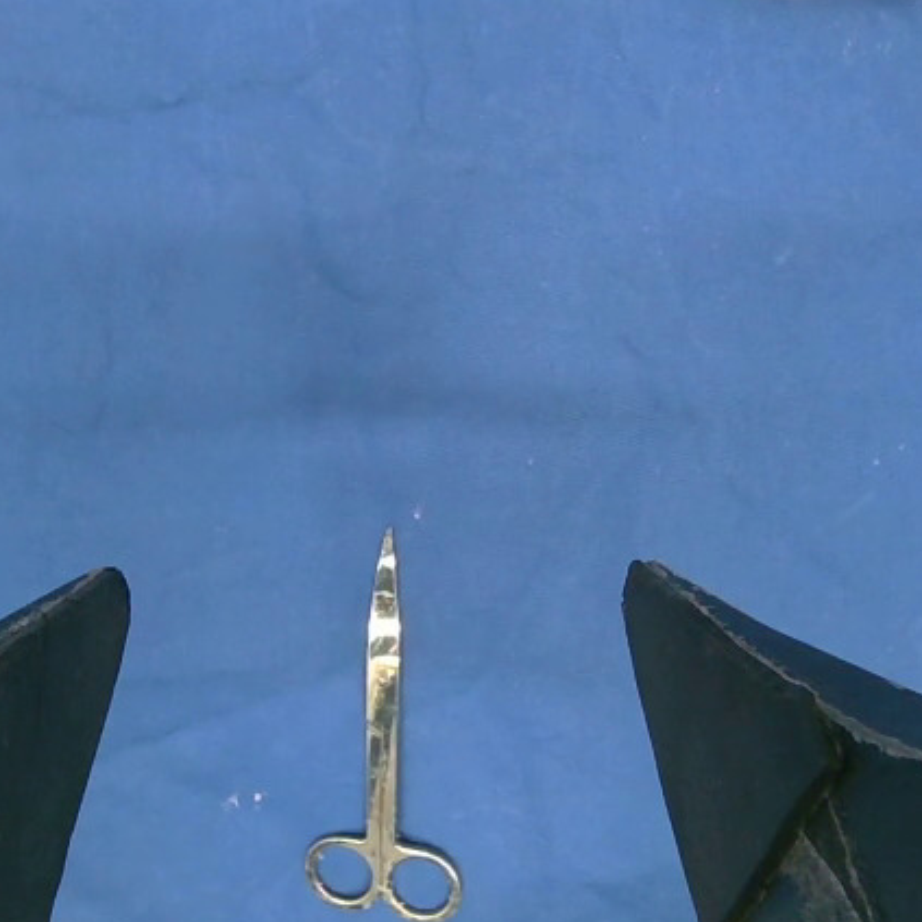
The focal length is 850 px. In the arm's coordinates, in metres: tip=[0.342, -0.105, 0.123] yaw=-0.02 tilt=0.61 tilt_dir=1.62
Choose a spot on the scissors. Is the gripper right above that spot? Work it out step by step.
Scissors: at (382, 848)
Where the gripper would land: (407, 435)
Offset right in the image ≈ -0.007 m
Offset up in the image ≈ -0.141 m
Image right, in the arm's axes = (cos(yaw), sin(yaw)) = (cos(-0.02), sin(-0.02)) = (1.000, -0.020)
Image up, in the arm's axes = (-sin(yaw), cos(yaw)) = (0.020, 1.000)
Move = offset right · image right + offset up · image up = -0.007 · (1.000, -0.020) + (-0.141) · (0.020, 1.000) = (-0.010, -0.141) m
Target = tip + move = (0.342, -0.105) + (-0.010, -0.141) = (0.332, -0.246) m
Distance to move = √((-0.010)² + (-0.141)²) = 0.141 m
Lined up (within 0.02 m)? 0.141 ≥ 0.02, so no
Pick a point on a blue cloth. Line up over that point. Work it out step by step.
Blue cloth: at (214, 245)
Where the gripper would land: (407, 435)
Offset right in the image ≈ -0.054 m
Offset up in the image ≈ 0.054 m
Image right, in the arm's axes = (cos(yaw), sin(yaw)) = (cos(-0.02), sin(-0.02)) = (1.000, -0.020)
Image up, in the arm's axes = (-sin(yaw), cos(yaw)) = (0.020, 1.000)
Move = offset right · image right + offset up · image up = -0.054 · (1.000, -0.020) + 0.054 · (0.020, 1.000) = (-0.053, 0.055) m
Target = tip + move = (0.342, -0.105) + (-0.053, 0.055) = (0.289, -0.050) m
Distance to move = √((-0.053)² + 0.055²) = 0.076 m
Lined up before moving (within 0.02 m)? 0.076 ≥ 0.02, so no
